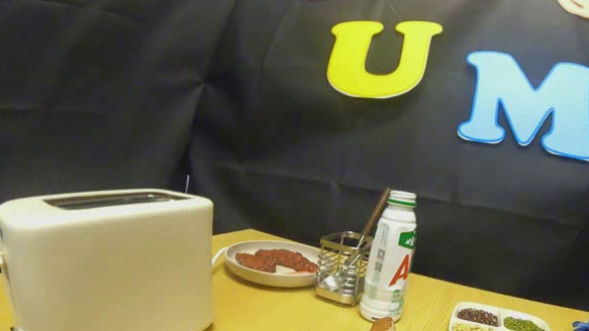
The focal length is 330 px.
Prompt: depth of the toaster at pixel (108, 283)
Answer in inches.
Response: 9.1 inches.

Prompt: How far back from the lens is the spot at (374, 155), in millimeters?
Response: 872 millimeters.

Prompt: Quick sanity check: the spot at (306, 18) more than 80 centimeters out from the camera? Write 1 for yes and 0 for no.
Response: 1

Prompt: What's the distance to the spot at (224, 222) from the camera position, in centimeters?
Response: 108.0 centimeters.

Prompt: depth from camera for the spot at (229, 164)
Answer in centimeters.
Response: 110.6 centimeters.

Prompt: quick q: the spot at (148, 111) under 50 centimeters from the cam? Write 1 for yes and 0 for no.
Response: 0

